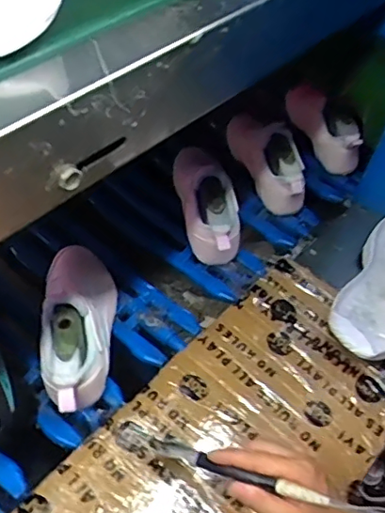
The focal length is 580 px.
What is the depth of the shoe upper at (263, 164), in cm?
89.4
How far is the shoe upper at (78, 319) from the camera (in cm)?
66.8
